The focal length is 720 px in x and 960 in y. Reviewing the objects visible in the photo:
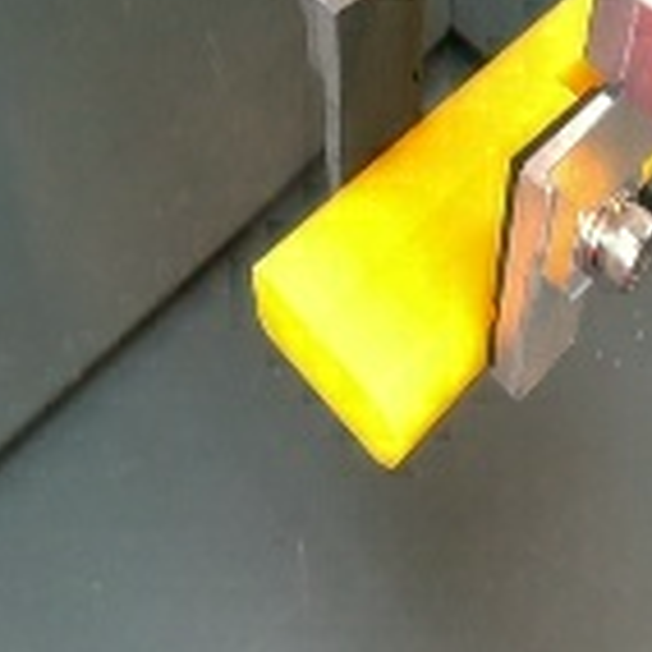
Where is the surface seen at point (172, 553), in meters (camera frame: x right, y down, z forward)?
(-0.050, 0.056, 0.235)

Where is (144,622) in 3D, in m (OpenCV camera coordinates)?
(-0.056, 0.070, 0.226)

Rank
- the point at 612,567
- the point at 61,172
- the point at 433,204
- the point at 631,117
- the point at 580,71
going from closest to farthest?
the point at 631,117 < the point at 433,204 < the point at 580,71 < the point at 612,567 < the point at 61,172

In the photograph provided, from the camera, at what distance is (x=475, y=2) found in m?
0.323

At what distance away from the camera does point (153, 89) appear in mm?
267

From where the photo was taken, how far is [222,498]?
0.243m

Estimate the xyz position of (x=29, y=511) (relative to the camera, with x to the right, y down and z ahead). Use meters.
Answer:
(-0.098, 0.047, 0.246)

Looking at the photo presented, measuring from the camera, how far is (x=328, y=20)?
14.2 centimetres

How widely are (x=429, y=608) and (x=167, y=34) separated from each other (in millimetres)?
175

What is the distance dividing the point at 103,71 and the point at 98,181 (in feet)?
0.091

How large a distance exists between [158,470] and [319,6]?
146 mm

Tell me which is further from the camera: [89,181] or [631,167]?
[89,181]

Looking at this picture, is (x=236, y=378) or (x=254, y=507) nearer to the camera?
(x=254, y=507)

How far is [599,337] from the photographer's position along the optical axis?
0.859 feet

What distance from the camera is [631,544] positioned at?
225 millimetres

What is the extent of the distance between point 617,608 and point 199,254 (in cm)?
17.5

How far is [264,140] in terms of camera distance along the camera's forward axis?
288 millimetres

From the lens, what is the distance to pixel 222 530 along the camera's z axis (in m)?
0.238

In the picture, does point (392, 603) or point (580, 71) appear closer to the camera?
point (580, 71)

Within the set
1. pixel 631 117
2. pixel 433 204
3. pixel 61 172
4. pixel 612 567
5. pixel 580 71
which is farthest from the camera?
pixel 61 172

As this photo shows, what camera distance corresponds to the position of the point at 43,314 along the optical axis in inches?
9.97

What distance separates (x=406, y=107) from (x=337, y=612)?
4.76 inches

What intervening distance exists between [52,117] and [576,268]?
0.628ft
